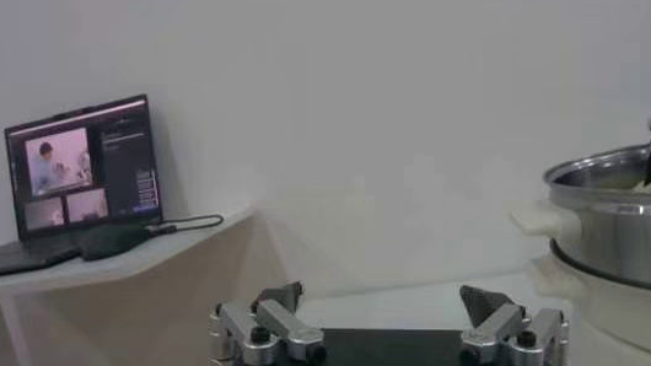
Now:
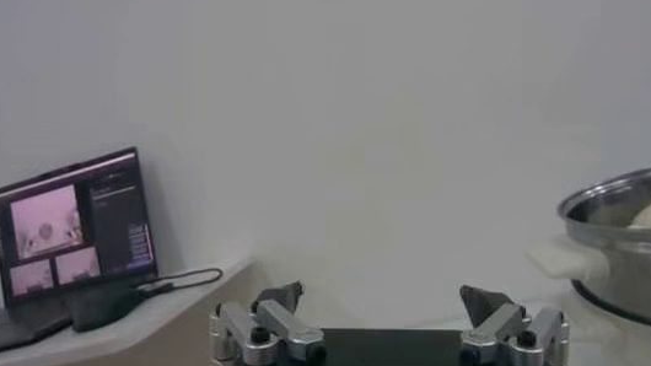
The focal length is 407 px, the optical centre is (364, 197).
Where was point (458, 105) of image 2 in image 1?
[464, 73]
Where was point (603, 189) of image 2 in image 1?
[591, 162]
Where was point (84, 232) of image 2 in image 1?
[94, 174]
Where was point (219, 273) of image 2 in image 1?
[220, 219]
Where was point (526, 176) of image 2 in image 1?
[525, 149]
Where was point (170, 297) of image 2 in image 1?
[173, 238]
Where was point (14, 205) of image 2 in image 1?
[28, 143]
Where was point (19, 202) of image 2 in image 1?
[33, 140]
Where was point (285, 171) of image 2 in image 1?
[290, 128]
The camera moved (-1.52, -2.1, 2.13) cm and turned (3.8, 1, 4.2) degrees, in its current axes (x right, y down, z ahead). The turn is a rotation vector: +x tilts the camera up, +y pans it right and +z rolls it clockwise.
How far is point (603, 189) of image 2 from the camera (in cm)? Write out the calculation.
Match in image 1: (591, 162)
Lens distortion: small
Without the rotation = (591, 162) rotated by (-3.8, -1, -4.2) degrees = (579, 173)
Parallax in x = 579 - 603 = -24 px
Pixels from centre = 579 - 364 = 215 px
Depth = (focal length * move right - pixels from centre * move ahead) / parallax = (407 * (-1.52) - 215 * 2.13) / (-24) = (-618.64 - 457.95) / (-24) = -1076.59 / (-24) = 44.9 cm
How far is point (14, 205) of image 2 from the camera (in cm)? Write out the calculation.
Match in image 1: (28, 143)
Lens distortion: small
Without the rotation = (28, 143) rotated by (-3.8, -1, -4.2) degrees = (15, 195)
Parallax in y = 195 - 205 = -10 px
Pixels from centre = 195 - 197 = -2 px
Depth = (focal length * move down - pixels from centre * move ahead) / parallax = (407 * (-2.1) - (-2) * 2.13) / (-10) = (-854.7 - (-4.26)) / (-10) = -850.44 / (-10) = 85.0 cm
